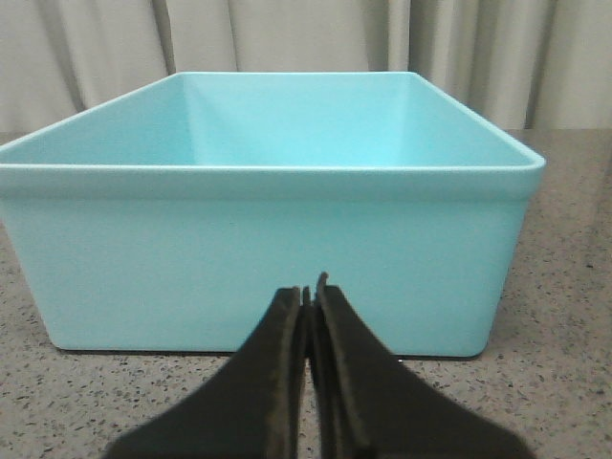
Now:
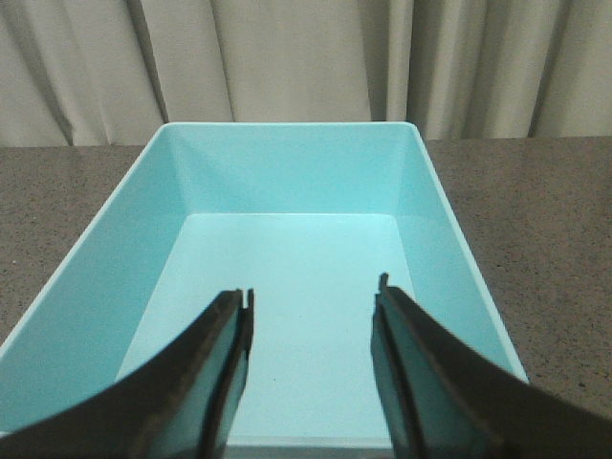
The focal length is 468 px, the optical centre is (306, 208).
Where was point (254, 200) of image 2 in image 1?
[262, 153]
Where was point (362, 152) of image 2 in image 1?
[367, 101]
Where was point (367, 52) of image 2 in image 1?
[370, 42]
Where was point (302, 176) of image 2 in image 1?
[309, 127]
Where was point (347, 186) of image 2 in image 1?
[352, 138]
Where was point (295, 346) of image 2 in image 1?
hidden
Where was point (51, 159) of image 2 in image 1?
hidden
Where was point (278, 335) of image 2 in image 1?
hidden
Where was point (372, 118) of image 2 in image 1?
hidden
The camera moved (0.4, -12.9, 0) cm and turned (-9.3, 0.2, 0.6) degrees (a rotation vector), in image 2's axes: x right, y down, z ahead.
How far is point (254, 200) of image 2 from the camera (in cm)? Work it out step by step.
In image 1: (262, 153)
Lens distortion: small
Corrected for the turn = (262, 153) rotated by (9.3, -0.2, -0.6) degrees = (258, 74)
Shift in y = 74 - 200 = -126 px
Pixels from centre = 74 - 208 = -134 px
Depth = (focal length * move down - pixels from centre * move ahead) / shift = (468 * (-12.9) - (-134) * 0) / (-126) = (-6037.2 - 0) / (-126) = -6037.2 / (-126) = 47.9 cm
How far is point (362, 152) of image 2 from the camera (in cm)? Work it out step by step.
In image 1: (367, 101)
Lens distortion: small
Corrected for the turn = (367, 101) rotated by (9.3, -0.2, -0.6) degrees = (367, 17)
Shift in y = 17 - 152 = -135 px
Pixels from centre = 17 - 208 = -191 px
Depth = (focal length * move down - pixels from centre * move ahead) / shift = (468 * (-12.9) - (-191) * 0) / (-135) = (-6037.2 - 0) / (-135) = -6037.2 / (-135) = 44.7 cm
